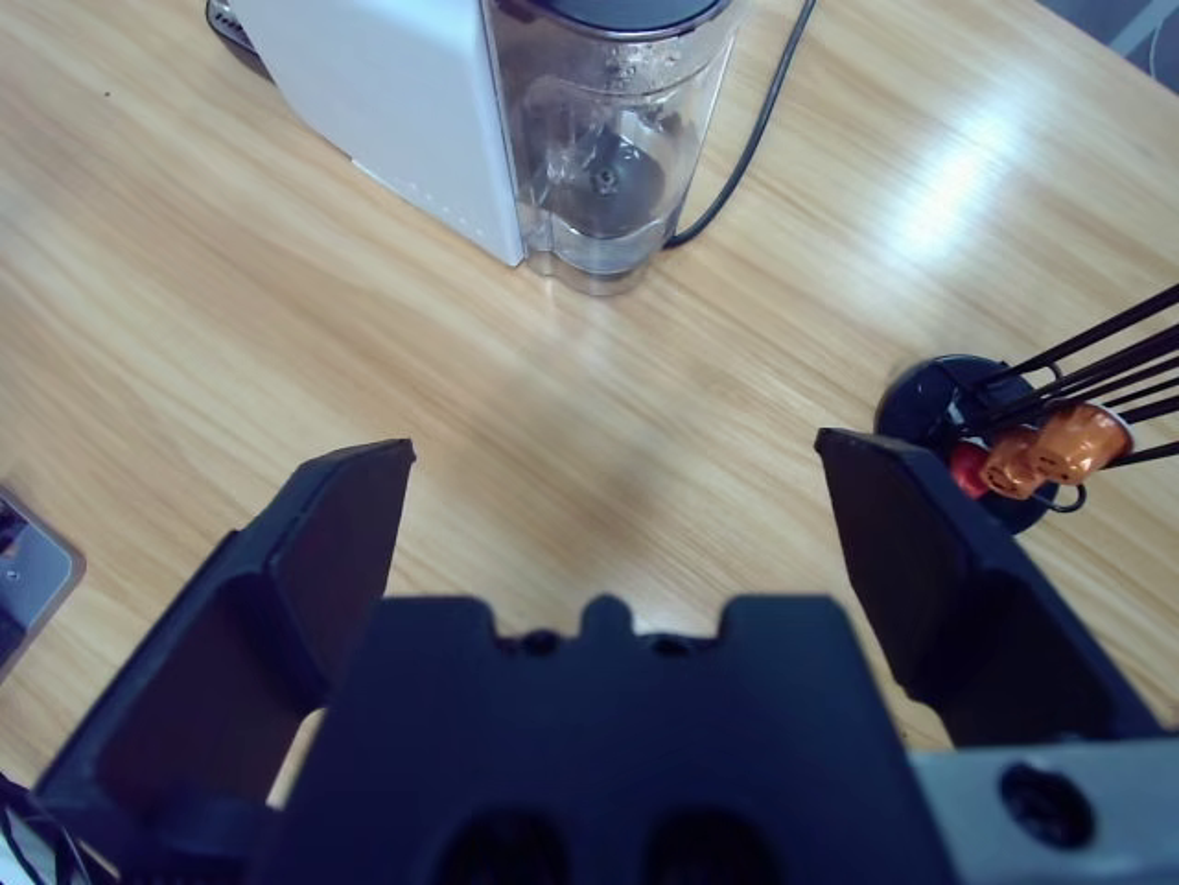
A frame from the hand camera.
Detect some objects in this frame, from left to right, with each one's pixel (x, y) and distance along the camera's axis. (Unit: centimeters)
gray smartphone: [39, 568]; 27.8 cm
white coffee machine: [564, 139]; 21.7 cm
orange coffee capsule: [1008, 471]; 25.3 cm
orange coffee capsule: [1076, 441]; 21.8 cm

